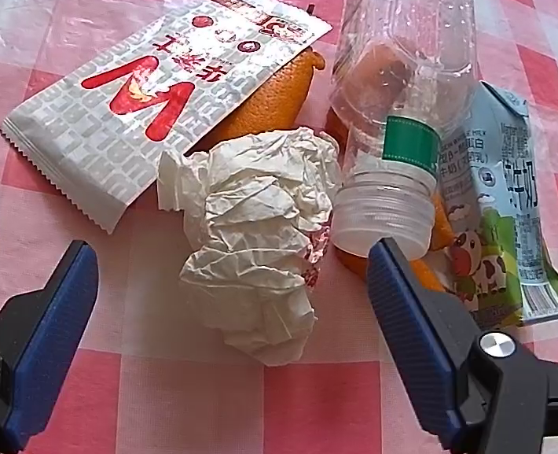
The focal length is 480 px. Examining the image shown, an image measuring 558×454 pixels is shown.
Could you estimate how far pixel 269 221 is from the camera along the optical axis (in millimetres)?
152

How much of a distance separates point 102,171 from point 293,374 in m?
0.110

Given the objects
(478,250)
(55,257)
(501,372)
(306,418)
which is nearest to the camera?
(501,372)

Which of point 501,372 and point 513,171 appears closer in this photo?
point 501,372

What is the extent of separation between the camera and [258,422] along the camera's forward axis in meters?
0.182

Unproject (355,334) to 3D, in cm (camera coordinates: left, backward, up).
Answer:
(-3.4, -21.1, -4.8)

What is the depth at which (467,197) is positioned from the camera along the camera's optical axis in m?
0.225

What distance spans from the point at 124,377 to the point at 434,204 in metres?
0.133

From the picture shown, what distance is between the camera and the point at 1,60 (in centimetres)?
17.9

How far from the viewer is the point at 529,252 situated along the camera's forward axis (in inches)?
8.59

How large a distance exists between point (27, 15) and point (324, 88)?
0.157 meters

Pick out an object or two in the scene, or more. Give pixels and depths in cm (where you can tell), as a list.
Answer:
- milk carton [508, 209]: 21.9 cm
- white snack wrapper [154, 107]: 18.6 cm
- clear plastic bottle [399, 52]
- crumpled white paper [256, 227]: 15.0 cm
- pink checked table [201, 407]: 17.5 cm

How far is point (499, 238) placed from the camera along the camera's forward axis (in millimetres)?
209

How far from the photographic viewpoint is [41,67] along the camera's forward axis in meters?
0.187

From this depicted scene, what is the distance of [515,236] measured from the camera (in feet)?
0.713

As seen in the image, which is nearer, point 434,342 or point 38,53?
point 434,342

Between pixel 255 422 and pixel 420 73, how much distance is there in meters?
0.150

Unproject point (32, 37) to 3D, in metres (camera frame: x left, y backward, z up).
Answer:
(0.113, -0.189, 0.083)
